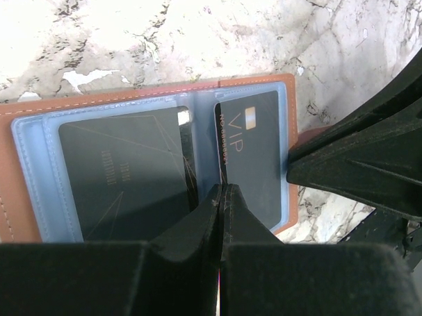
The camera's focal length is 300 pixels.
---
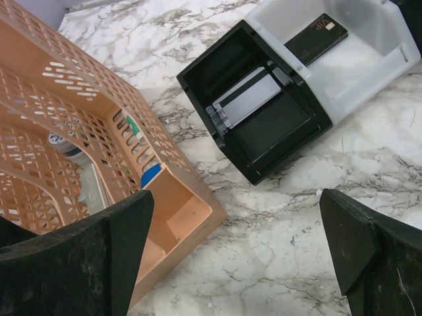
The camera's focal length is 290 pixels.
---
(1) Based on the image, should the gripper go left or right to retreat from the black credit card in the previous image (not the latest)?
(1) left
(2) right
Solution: (2) right
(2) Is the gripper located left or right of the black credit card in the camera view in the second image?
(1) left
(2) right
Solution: (1) left
